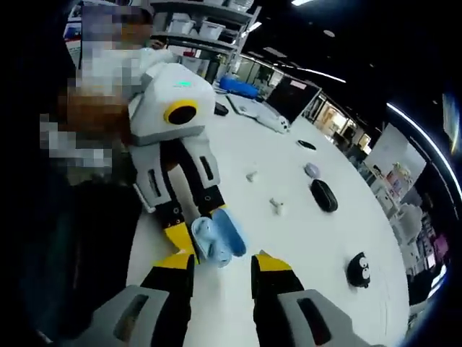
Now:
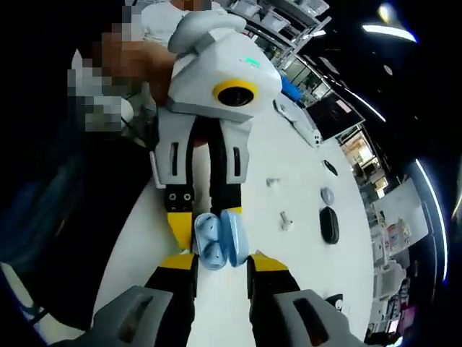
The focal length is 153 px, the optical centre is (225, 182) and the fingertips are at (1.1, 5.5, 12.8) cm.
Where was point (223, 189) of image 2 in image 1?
[203, 194]
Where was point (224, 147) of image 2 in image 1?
[192, 160]
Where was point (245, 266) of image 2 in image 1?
[250, 264]
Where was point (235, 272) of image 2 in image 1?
[243, 265]
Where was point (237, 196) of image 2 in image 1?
[218, 196]
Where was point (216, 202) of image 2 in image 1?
[201, 206]
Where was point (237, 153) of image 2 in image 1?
[204, 161]
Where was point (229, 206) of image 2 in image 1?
[214, 206]
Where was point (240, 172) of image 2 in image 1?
[213, 175]
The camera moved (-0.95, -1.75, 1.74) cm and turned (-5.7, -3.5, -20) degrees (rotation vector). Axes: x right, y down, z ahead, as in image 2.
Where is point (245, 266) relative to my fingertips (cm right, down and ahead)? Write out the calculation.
Same point in image 1: (250, 264)
Lens distortion: too large to triangulate
Depth ≈ 15.8 cm
Right of the camera ≈ 2.4 cm
Down from the camera ≈ 9.7 cm
From the fingertips = (right, down, depth) − fingertips = (2.4, 9.7, 15.8) − (1.1, 5.5, 12.8) = (1.3, 4.2, 3.0) cm
If I closed now, would that point be between the fingertips? no
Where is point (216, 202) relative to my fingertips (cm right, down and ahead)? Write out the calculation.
Same point in image 1: (201, 206)
Lens distortion: small
Corrected for the turn = (201, 206) rotated by (5.7, 3.5, 20) degrees = (206, 183)
Disparity in y = 183 − 202 = -19 px
Pixels from centre = 183 − 182 = 1 px
Depth = (focal length × move down − pixels from centre × move ahead) ÷ disparity = (153 × (-1.75) − 1 × 1.74) ÷ (-19) = (-267.75 − 1.74) ÷ (-19) = -269.49 ÷ (-19) = 14.2 cm
Right of the camera = (x − centre x) × depth ÷ focal length = (216 − 225) × 14.2 ÷ 153 = -0.8 cm
Down from the camera = (y − centre y) × depth ÷ focal length = (202 − 182) × 14.2 ÷ 153 = 1.9 cm
From the fingertips = (right, down, depth) − fingertips = (-0.8, 1.9, 14.2) − (1.1, 5.5, 12.8) = (-1.9, -3.6, 1.4) cm
If I closed now, would that point be between the fingertips? no
